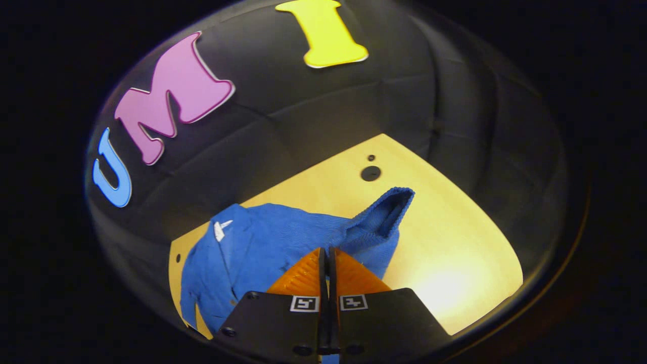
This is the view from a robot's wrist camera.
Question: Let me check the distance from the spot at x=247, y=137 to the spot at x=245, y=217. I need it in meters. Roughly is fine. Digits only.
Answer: 0.26

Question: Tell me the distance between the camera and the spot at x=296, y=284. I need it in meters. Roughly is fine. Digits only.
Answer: 0.08

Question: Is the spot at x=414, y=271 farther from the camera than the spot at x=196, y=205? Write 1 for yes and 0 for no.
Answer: 0

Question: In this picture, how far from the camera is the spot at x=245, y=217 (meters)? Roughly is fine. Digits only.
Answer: 0.42

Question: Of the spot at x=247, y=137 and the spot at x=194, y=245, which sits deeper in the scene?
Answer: spot at x=194, y=245

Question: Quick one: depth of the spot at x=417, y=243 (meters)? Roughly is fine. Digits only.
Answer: 0.24

